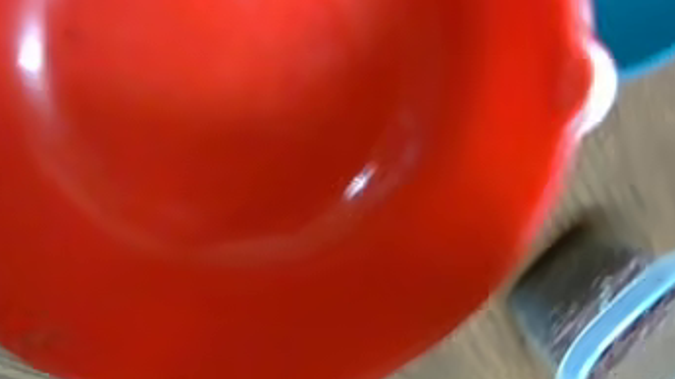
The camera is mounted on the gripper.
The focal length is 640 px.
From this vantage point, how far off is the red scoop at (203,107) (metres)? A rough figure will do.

0.20 m

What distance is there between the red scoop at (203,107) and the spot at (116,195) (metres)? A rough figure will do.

0.04 m

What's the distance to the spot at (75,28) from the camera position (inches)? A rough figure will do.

7 in

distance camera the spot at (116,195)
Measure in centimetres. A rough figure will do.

19 cm

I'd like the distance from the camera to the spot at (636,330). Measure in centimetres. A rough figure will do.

42 cm

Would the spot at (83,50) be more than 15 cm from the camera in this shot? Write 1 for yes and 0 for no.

1

